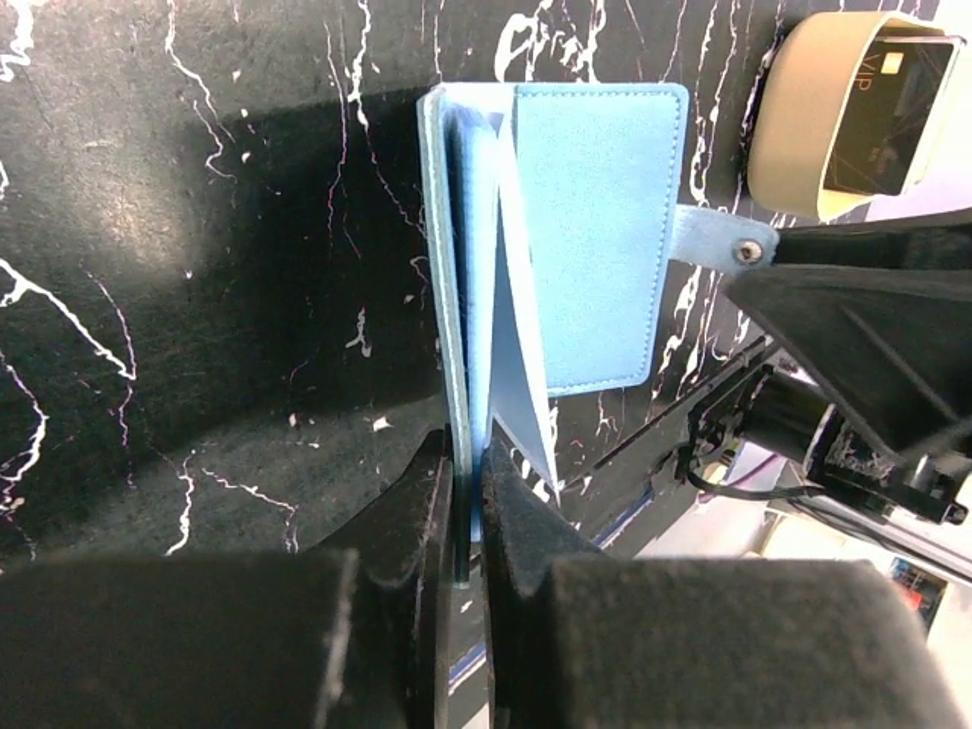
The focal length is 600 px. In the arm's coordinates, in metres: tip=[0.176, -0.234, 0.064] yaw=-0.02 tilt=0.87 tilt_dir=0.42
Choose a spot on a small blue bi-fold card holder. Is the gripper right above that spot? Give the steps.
Small blue bi-fold card holder: at (555, 220)
Where the gripper would land: (349, 373)
Error right in the image: about 0.064 m
Error up in the image: about 0.037 m
Image right, in the arm's axes = (cos(yaw), sin(yaw)) = (cos(-0.02), sin(-0.02)) = (1.000, -0.020)
Image up, in the arm's axes = (-sin(yaw), cos(yaw)) = (0.020, 1.000)
Move = error right * image right + error up * image up = 0.064 * (1.000, -0.020) + 0.037 * (0.020, 1.000) = (0.065, 0.036) m
Target = tip + move = (0.176, -0.234) + (0.065, 0.036) = (0.241, -0.198) m
Distance to move = sqrt(0.065^2 + 0.036^2) = 0.074 m
Lined up (within 0.02 m)? 0.074 >= 0.02, so no
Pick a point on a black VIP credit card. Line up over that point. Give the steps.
Black VIP credit card: at (902, 72)
Where the gripper would land: (349, 373)
Error right in the image: about 0.373 m
Error up in the image: about 0.063 m
Image right, in the arm's axes = (cos(yaw), sin(yaw)) = (cos(-0.02), sin(-0.02)) = (1.000, -0.020)
Image up, in the arm's axes = (-sin(yaw), cos(yaw)) = (0.020, 1.000)
Move = error right * image right + error up * image up = 0.373 * (1.000, -0.020) + 0.063 * (0.020, 1.000) = (0.374, 0.056) m
Target = tip + move = (0.176, -0.234) + (0.374, 0.056) = (0.550, -0.178) m
Distance to move = sqrt(0.374^2 + 0.056^2) = 0.378 m
Already lined up (within 0.02 m)? 0.378 >= 0.02, so no
